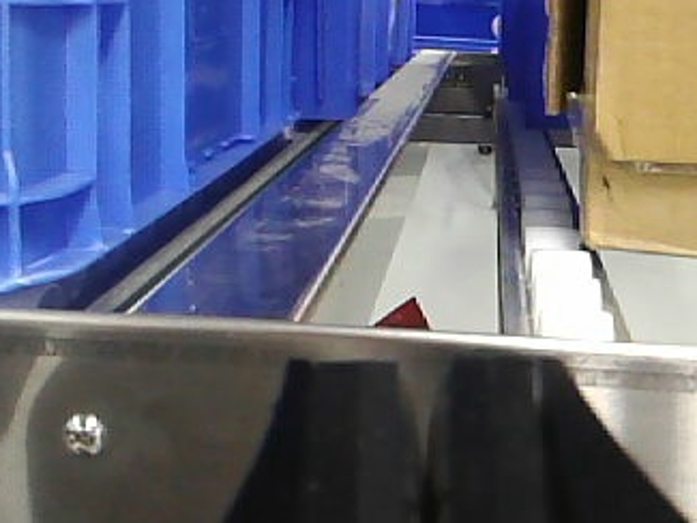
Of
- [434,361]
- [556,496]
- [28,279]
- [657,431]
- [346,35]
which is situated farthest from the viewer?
[346,35]

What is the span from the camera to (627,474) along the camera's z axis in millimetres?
94

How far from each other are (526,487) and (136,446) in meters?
0.15

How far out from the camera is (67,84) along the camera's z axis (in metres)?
0.32

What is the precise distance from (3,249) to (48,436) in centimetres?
8.6

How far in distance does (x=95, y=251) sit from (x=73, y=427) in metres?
0.11

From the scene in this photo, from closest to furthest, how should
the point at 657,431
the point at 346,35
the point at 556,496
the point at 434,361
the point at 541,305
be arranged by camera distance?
the point at 556,496 < the point at 657,431 < the point at 434,361 < the point at 541,305 < the point at 346,35

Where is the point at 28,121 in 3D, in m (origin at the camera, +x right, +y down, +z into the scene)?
(-0.090, -0.040, 0.306)

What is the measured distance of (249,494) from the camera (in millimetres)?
94

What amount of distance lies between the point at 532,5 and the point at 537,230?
13.94 inches

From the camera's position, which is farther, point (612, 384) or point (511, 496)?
point (612, 384)

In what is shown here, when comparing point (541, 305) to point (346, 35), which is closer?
point (541, 305)

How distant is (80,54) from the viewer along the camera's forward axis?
12.65 inches

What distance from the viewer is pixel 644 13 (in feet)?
1.18

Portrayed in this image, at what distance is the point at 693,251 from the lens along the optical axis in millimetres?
383

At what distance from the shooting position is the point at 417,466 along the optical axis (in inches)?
3.86

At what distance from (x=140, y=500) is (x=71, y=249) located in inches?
4.52

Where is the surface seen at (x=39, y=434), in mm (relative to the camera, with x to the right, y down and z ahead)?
(-64, 36, 233)

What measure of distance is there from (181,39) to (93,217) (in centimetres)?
10.4

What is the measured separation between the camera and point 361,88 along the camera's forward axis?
0.75 metres

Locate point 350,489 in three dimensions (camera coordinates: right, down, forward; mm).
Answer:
(0, 19, 93)

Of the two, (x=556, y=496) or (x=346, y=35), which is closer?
(x=556, y=496)

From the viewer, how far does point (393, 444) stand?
0.10m
